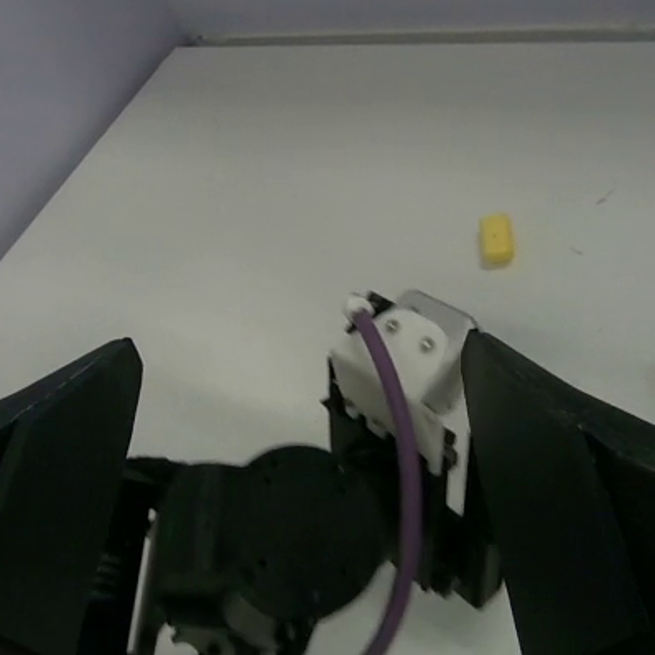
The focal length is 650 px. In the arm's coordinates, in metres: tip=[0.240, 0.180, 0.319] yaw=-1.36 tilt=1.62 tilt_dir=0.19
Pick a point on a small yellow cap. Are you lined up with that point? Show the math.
Small yellow cap: at (496, 229)
Where the gripper would land if it went straight down: (523, 643)
Error right in the picture ≈ 0.044 m (as if seen from straight overhead; perspective puts the point's pixel left of the landing spot)
Error up in the picture ≈ 0.275 m
Picture right, in the arm's axes = (cos(yaw), sin(yaw)) = (cos(-1.36), sin(-1.36)) = (0.209, -0.978)
Picture up, in the arm's axes = (-sin(yaw), cos(yaw)) = (0.978, 0.209)
Move = error right * picture right + error up * picture up = 0.044 * (0.209, -0.978) + 0.275 * (0.978, 0.209) = (0.278, 0.014) m
New position = tip + move = (0.240, 0.180) + (0.278, 0.014) = (0.518, 0.194) m
Distance to move = sqrt(0.278^2 + 0.014^2) = 0.278 m
Lined up (within 0.02 m)? 0.278 >= 0.02, so no
